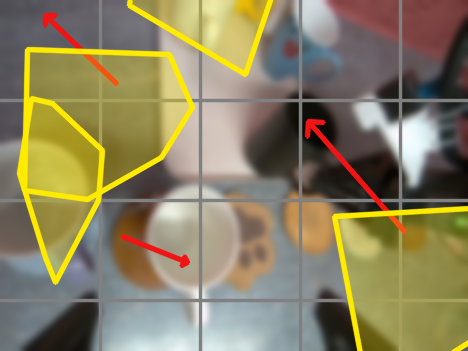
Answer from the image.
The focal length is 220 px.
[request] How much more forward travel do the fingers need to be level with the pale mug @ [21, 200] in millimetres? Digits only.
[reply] 139
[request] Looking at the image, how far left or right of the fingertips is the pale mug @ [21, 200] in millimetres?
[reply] left by 192
